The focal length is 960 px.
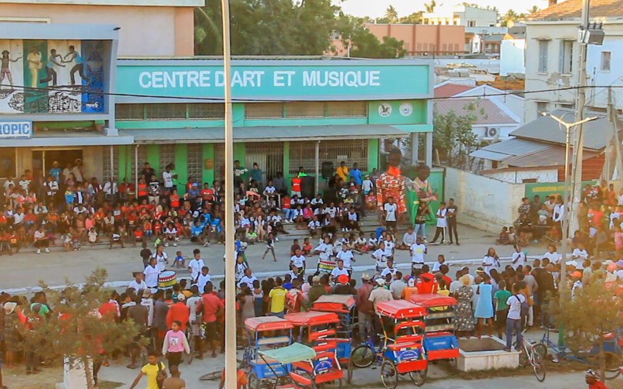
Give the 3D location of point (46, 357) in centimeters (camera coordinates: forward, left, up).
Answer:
(1445, 395, -243)

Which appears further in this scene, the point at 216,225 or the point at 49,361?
the point at 216,225

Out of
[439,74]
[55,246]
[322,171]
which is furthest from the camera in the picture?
[439,74]

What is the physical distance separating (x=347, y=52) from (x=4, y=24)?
36.5m

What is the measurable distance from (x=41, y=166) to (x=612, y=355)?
16891 mm

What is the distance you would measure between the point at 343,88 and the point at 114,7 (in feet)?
27.3

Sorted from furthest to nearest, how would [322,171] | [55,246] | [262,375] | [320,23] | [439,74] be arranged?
1. [439,74]
2. [320,23]
3. [322,171]
4. [55,246]
5. [262,375]

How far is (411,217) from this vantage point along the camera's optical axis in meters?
28.8

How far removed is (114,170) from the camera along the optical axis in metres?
28.1

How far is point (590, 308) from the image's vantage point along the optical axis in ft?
53.0

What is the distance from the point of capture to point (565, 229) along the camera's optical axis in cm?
1888

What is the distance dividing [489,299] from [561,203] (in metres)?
10.1

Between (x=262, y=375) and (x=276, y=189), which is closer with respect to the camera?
(x=262, y=375)

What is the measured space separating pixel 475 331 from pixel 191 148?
12.9 meters

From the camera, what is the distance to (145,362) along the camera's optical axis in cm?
1715

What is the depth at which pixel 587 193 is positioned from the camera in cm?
2899

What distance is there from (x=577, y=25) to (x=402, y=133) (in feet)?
51.0

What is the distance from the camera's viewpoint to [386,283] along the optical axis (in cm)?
1870

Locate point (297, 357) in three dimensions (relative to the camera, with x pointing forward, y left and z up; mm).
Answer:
(15055, 225, -2543)

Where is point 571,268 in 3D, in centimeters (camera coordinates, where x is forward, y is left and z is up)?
(2037, -549, -157)

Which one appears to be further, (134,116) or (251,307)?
(134,116)

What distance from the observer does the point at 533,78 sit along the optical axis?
45.4 metres

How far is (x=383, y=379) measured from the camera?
54.3 feet
